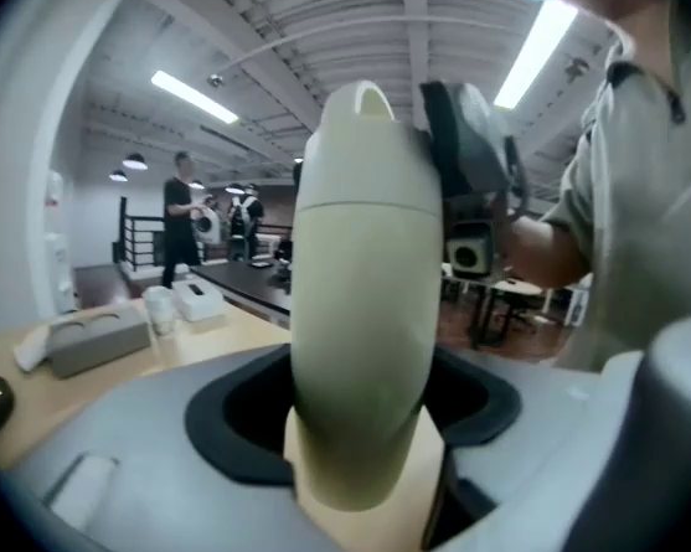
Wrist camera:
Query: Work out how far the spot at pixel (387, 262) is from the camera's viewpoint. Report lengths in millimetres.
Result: 70 millimeters
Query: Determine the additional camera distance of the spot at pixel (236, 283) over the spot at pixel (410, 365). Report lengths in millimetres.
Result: 758 millimeters
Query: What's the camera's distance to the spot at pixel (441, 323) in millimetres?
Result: 2407 millimeters
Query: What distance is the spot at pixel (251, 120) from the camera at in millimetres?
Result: 2566 millimeters
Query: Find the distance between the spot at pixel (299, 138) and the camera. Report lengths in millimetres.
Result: 3216 millimeters
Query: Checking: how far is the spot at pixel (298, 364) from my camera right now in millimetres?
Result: 89 millimeters
